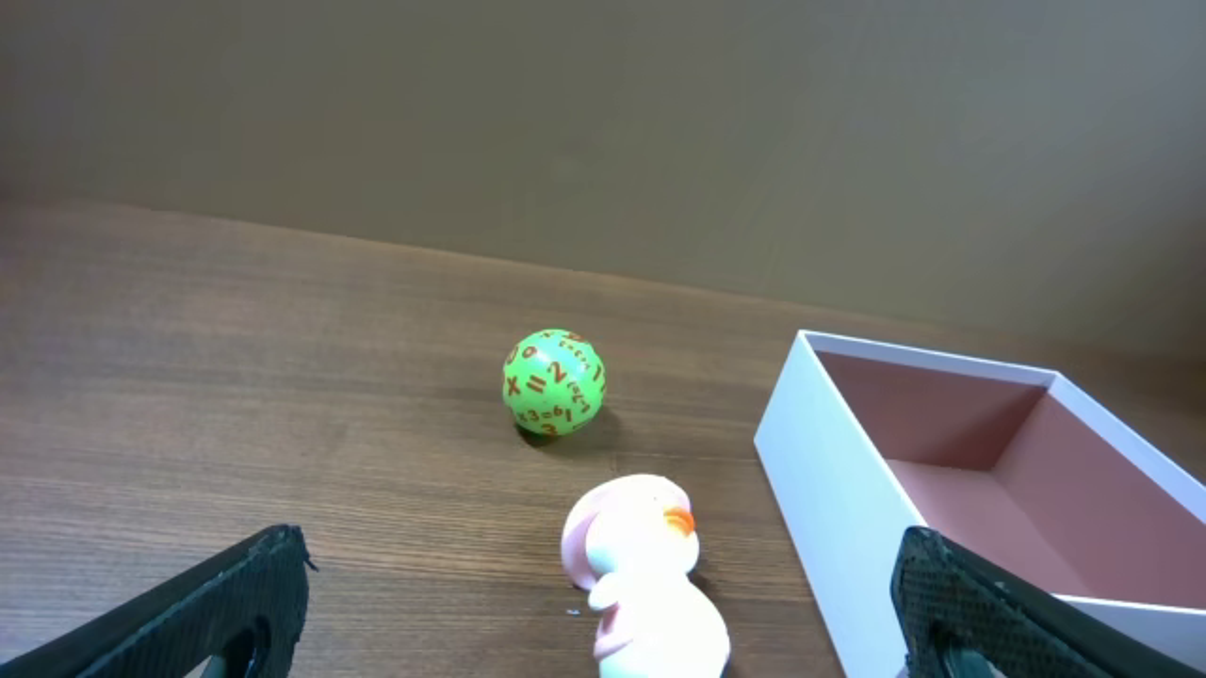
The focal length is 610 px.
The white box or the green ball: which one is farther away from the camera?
The green ball
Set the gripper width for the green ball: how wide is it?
2.4 inches
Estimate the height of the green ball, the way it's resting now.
2.4 inches
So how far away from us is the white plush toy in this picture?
10.6 inches
